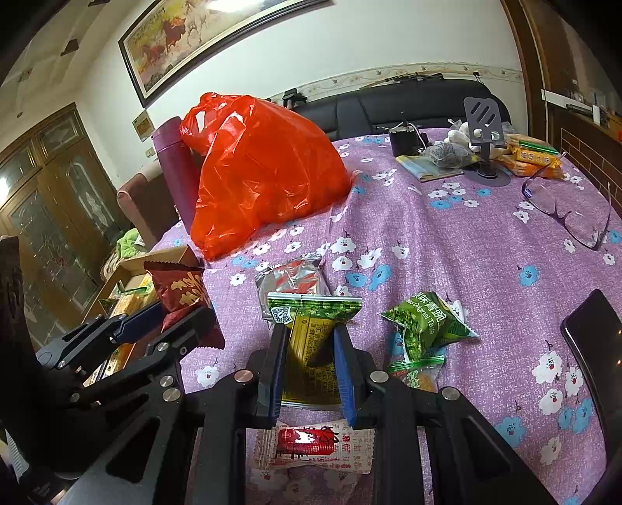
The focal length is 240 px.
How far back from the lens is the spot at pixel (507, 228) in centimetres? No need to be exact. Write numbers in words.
nineteen centimetres
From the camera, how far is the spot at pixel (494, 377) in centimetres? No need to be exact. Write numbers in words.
eleven centimetres
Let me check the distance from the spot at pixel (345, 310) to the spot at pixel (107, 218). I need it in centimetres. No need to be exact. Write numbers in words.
three hundred fifty-six centimetres
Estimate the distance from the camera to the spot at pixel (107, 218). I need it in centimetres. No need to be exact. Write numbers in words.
two hundred thirty-two centimetres
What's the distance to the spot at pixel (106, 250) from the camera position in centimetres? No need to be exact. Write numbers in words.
two hundred thirty-four centimetres
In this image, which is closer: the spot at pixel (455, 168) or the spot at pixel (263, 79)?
the spot at pixel (455, 168)
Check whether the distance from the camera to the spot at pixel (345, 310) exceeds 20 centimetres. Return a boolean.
false
